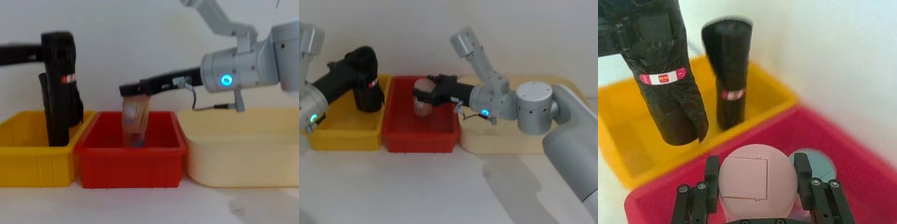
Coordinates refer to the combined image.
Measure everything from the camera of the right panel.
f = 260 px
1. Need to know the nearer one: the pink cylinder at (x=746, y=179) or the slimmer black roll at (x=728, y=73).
Closer: the pink cylinder
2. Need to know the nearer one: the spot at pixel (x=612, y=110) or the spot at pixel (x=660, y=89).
Closer: the spot at pixel (x=660, y=89)
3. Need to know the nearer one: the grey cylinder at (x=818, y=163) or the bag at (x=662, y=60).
Closer: the bag
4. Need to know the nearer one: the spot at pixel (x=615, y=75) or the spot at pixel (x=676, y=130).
Closer: the spot at pixel (x=676, y=130)
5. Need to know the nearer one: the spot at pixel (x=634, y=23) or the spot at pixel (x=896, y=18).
Closer: the spot at pixel (x=634, y=23)
